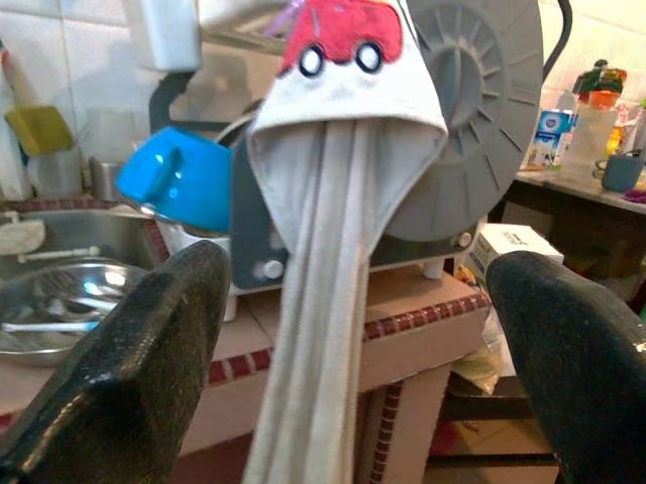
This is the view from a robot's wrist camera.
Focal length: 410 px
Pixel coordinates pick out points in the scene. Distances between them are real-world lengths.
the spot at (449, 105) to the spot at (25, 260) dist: 26 in
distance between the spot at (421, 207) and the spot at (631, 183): 38 in
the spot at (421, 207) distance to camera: 13 in
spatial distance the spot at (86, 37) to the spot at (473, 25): 25 in
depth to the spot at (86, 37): 26 in
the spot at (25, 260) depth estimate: 25 in
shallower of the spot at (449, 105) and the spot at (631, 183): the spot at (449, 105)
